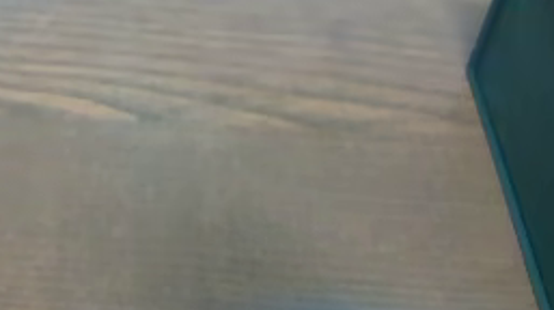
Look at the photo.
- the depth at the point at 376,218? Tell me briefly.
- Estimated at 28.7 centimetres.
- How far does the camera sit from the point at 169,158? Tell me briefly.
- 29.9 centimetres from the camera.
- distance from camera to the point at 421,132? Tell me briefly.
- The camera is 32.6 centimetres from the point at 421,132.
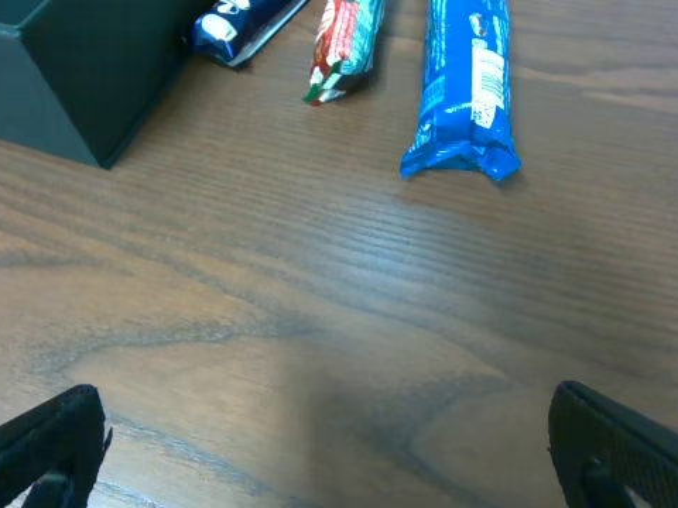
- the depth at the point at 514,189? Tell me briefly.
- Estimated at 23.4 centimetres.
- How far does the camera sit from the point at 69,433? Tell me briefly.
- 8.1 centimetres from the camera.
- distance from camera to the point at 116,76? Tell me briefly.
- The camera is 21.3 centimetres from the point at 116,76.
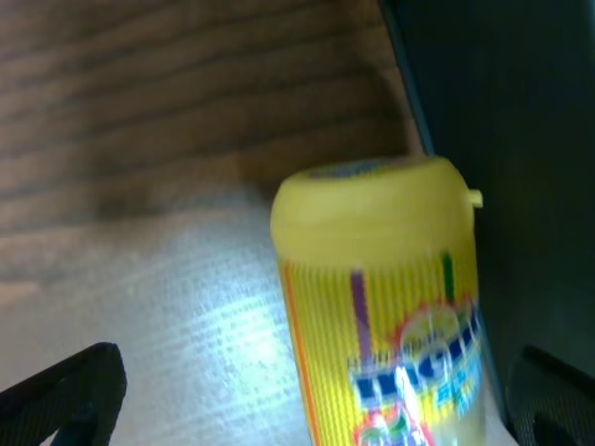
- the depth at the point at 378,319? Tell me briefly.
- Estimated at 9.5 centimetres.
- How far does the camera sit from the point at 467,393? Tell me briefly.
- 10.5 centimetres from the camera.
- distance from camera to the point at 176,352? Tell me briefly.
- The camera is 15.4 centimetres from the point at 176,352.
